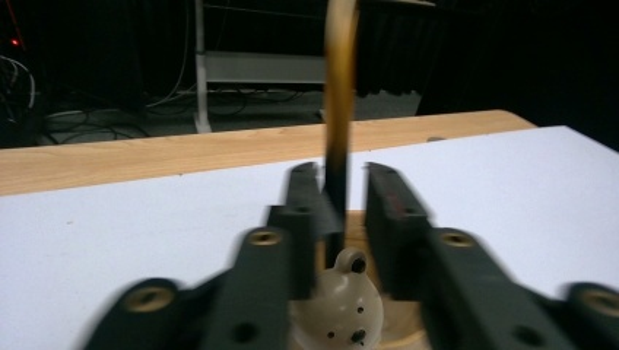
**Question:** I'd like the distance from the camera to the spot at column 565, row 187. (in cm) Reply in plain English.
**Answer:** The camera's distance to the spot at column 565, row 187 comes out to 36.7 centimetres.

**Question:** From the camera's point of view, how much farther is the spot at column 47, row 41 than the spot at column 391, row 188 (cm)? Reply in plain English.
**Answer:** The distance from the camera to the spot at column 47, row 41 exceeds that to the spot at column 391, row 188 by 118.0 centimetres.

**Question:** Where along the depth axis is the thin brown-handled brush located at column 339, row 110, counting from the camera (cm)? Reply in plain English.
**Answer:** From the lens, the thin brown-handled brush located at column 339, row 110 is about 9.0 centimetres away.

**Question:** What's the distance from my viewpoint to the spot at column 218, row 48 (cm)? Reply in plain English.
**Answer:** From the viewpoint of this photo, the spot at column 218, row 48 is 147.0 centimetres away.

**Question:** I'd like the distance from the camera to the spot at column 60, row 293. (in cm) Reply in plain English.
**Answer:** The camera's distance to the spot at column 60, row 293 comes out to 17.9 centimetres.

